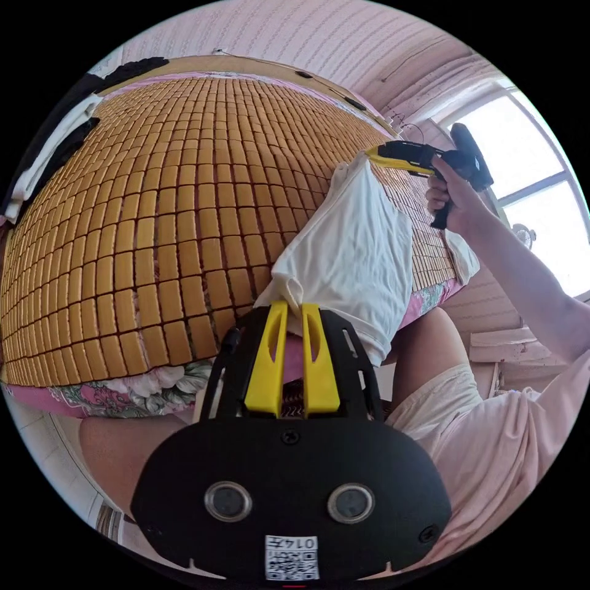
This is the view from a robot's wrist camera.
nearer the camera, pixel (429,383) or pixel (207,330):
pixel (207,330)
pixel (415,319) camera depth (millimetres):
353
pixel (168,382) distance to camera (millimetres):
124
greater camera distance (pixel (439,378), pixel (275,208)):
pixel (439,378)
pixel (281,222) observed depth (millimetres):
198
